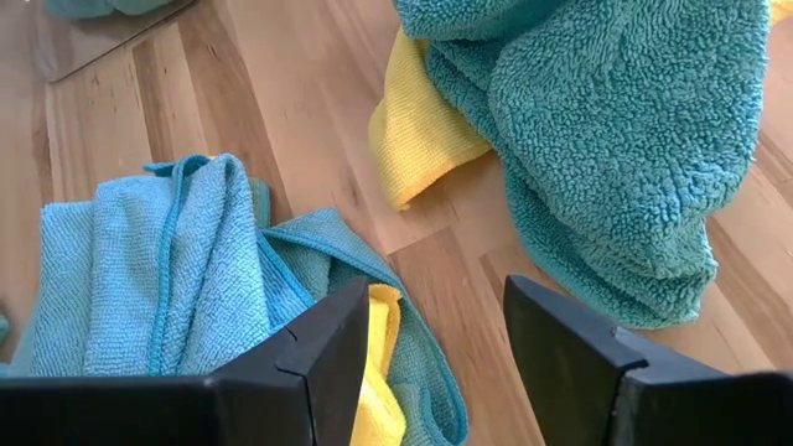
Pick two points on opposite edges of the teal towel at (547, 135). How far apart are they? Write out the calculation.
True span ≈ 16.1 cm
Endpoints: (378, 106), (747, 170)
Span in the image = √((747 − 378)² + (170 − 106)²) = 375 px
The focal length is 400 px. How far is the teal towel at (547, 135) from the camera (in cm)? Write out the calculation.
Depth = focal length × true span ÷ span in the image = 400 × 16.1 ÷ 375 = 17.2 cm
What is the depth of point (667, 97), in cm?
15.3
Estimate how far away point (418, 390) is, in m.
0.18
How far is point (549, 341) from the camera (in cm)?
8.0
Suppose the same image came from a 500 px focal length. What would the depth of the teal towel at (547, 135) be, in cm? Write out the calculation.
Depth = focal length × true span ÷ span in the image = 500 × 16.1 ÷ 375 = 21.5 cm
